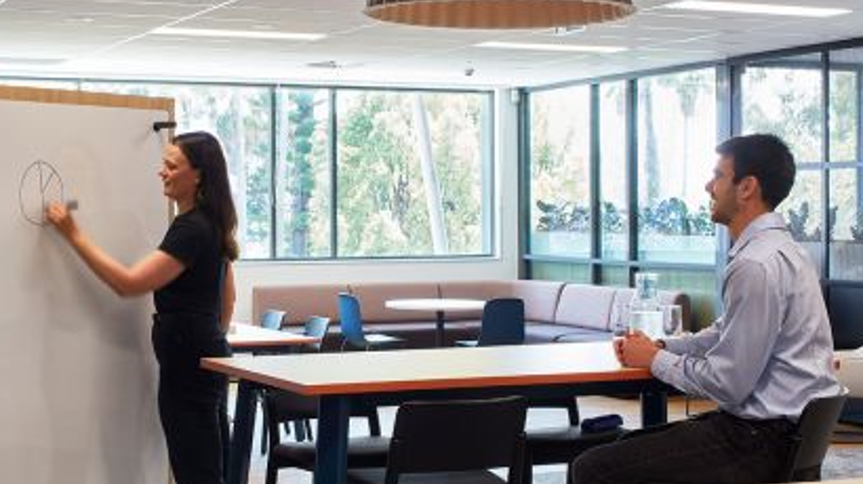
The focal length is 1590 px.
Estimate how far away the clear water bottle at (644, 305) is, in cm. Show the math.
Edge pixels: (648, 271), (648, 338)
Physical size ~ 21.0 cm
Apparent size = 338 - 271 = 67 px
Depth = focal length * physical size / apparent size = 1590 * 21.0 / 67 = 498.4 cm
